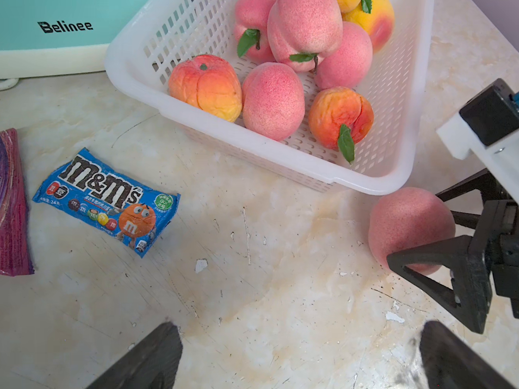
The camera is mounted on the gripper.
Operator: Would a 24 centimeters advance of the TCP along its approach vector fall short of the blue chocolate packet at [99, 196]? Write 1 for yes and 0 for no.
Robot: 0
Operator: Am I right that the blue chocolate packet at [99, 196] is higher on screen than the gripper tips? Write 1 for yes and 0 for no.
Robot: 1
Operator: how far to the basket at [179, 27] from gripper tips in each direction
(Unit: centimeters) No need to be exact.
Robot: left 12, up 11, forward 23
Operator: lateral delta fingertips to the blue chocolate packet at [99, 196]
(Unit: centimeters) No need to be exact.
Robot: left 18
